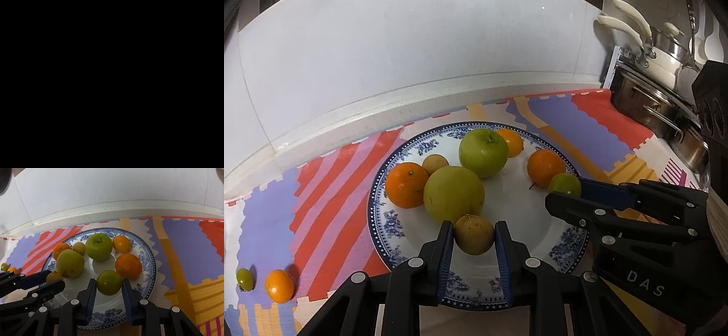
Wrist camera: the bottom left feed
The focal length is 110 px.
how wide the small green fruit seen at (x=109, y=282) is?
a. 15 millimetres
b. 8 millimetres
c. 53 millimetres
d. 28 millimetres
d. 28 millimetres
